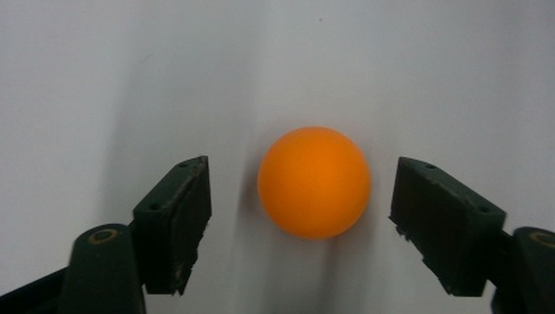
* **camera-to-orange ball distance (cm):** 8.7
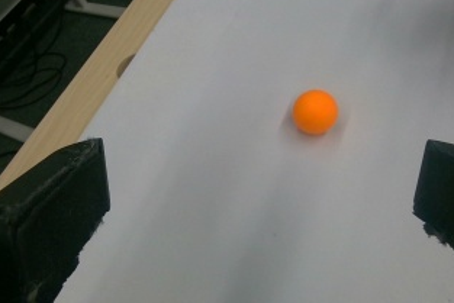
* **camera-to-orange ball distance (cm):** 27.1
